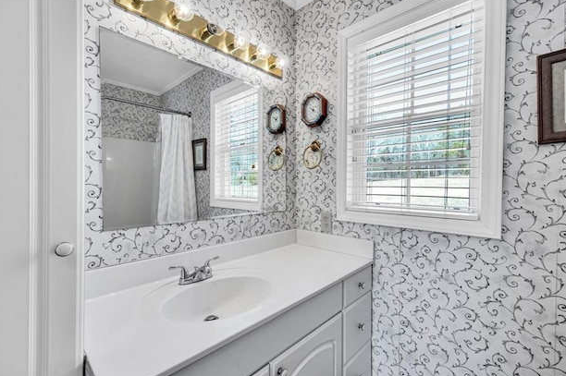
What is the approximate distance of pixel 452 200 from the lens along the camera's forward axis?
3.92ft

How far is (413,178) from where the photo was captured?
1.31 meters

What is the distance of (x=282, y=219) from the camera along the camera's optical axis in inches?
68.6

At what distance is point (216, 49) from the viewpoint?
1.36 metres

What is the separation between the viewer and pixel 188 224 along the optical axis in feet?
4.08

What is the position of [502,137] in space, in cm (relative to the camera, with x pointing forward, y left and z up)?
(104, -91, 21)

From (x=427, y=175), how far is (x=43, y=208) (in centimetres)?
145

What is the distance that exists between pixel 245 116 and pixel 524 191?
1.39m

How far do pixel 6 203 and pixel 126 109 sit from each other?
25.9 inches

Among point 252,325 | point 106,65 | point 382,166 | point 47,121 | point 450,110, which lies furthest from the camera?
point 382,166

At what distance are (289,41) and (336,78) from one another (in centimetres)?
50

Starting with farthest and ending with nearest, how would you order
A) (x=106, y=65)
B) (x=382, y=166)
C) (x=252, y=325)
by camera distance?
1. (x=382, y=166)
2. (x=106, y=65)
3. (x=252, y=325)

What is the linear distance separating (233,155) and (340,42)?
0.96m

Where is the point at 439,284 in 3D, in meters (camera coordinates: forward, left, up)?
(1.21, -0.76, -0.47)

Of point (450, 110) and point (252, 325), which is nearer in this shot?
point (252, 325)

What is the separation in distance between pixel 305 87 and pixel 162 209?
1241 mm

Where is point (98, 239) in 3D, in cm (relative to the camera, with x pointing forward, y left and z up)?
(98, 72, -20)

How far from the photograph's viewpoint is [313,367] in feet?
3.36

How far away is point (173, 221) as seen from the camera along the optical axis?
3.92 ft

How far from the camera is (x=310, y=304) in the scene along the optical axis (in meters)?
1.00

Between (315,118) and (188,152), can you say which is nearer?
(188,152)

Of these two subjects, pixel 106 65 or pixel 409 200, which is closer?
pixel 106 65

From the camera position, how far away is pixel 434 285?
122 centimetres
